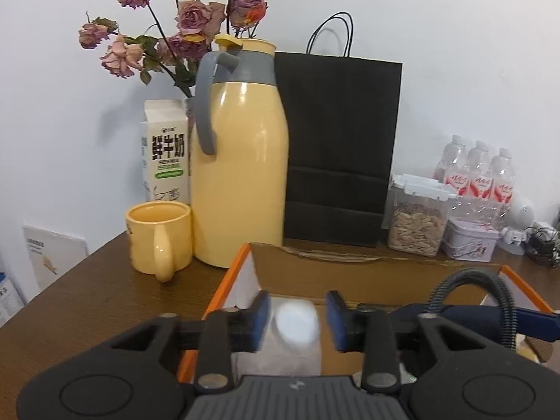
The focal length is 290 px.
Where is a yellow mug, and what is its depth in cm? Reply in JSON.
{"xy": [159, 236], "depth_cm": 31.3}
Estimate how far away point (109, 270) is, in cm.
34.4
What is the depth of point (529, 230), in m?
0.537
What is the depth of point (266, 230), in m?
0.398
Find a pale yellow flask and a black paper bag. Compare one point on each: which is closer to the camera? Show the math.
Pale yellow flask: pixel (243, 161), depth ≈ 34.6 cm
Black paper bag: pixel (338, 149), depth ≈ 46.9 cm
Compare the depths: 34.6 < 46.9
Closer: pale yellow flask
